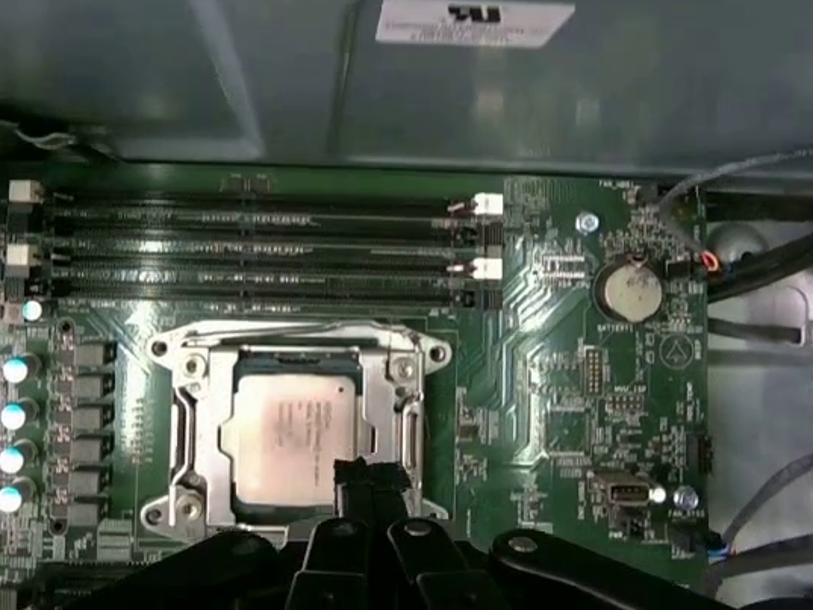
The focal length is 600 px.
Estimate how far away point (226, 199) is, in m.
0.204
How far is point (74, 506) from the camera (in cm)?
19.2
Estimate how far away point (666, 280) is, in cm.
21.0
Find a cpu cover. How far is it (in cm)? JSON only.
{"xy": [297, 339], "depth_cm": 20.1}
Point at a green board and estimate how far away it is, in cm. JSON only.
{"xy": [560, 382], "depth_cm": 20.6}
